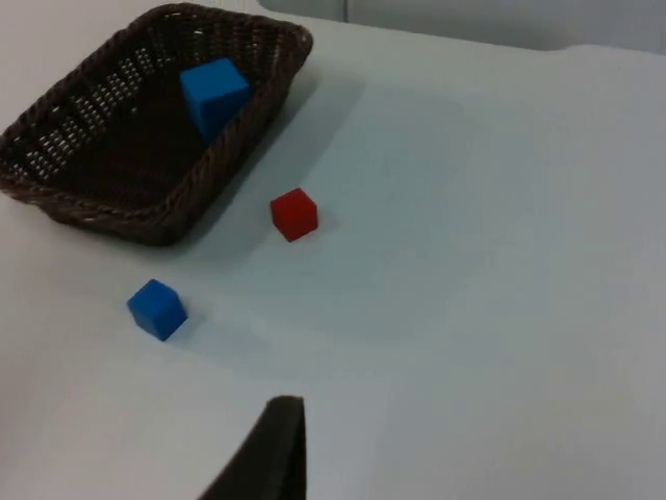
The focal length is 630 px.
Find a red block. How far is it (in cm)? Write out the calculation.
Pixel: (293, 214)
Edge pixels: (284, 194), (305, 235)
Span in the image = sqrt((305 - 284)^2 + (235 - 194)^2) = 46 px
True span: about 3.8 cm
Distance from the camera = focal length * true span / span in the image = 630 * 3.8 / 46 = 52.0 cm
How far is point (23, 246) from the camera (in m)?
0.552
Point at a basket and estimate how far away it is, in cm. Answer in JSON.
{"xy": [105, 208], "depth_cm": 48.1}
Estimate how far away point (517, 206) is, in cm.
54.5
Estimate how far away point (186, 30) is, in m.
0.674
